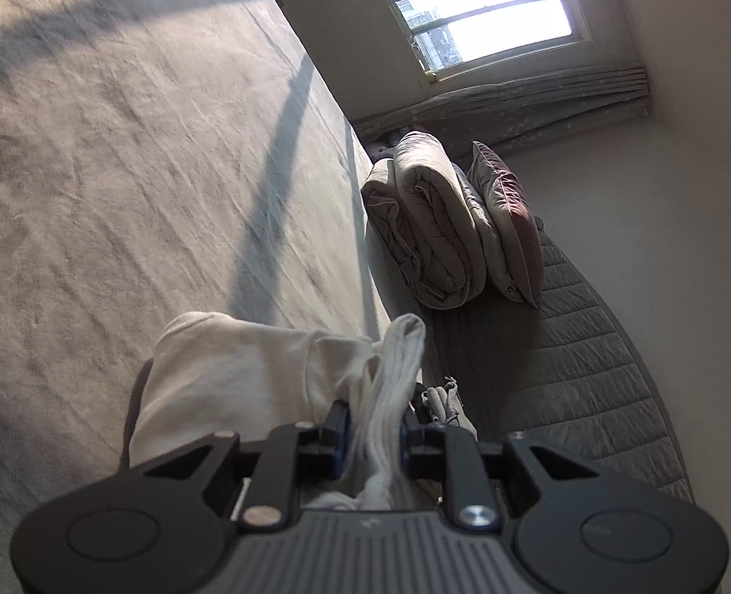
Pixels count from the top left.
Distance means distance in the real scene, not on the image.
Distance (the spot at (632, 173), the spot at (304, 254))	218cm
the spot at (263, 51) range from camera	68cm
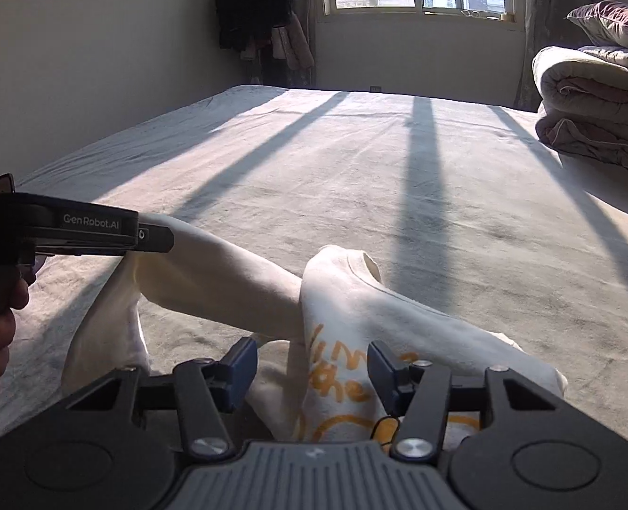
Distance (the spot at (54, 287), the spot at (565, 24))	259cm
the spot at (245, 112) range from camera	117cm
